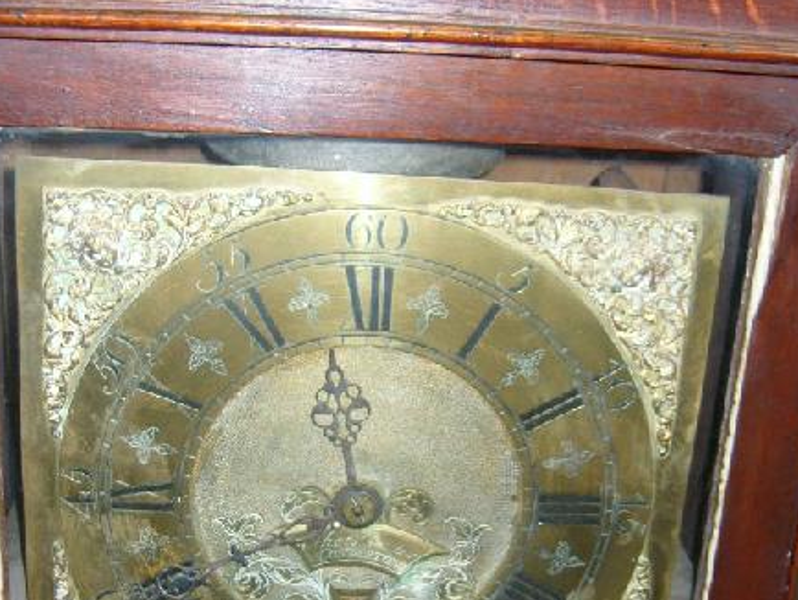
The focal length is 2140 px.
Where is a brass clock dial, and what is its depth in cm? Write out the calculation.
Pixel: (339, 451)
Endpoints: (30, 501), (692, 402)
Span in the image = √((692 − 30)² + (501 − 402)²) = 669 px
Physical span ≈ 28.4 cm
Distance from the camera = focal length × physical span / span in the image = 2140 × 28.4 / 669 = 90.8 cm
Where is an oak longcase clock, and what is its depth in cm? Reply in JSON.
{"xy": [357, 437], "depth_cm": 90.7}
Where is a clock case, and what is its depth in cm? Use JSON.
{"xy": [383, 111], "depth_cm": 84.2}
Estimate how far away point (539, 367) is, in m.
0.897
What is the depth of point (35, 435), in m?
0.898
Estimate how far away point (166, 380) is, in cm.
89.0
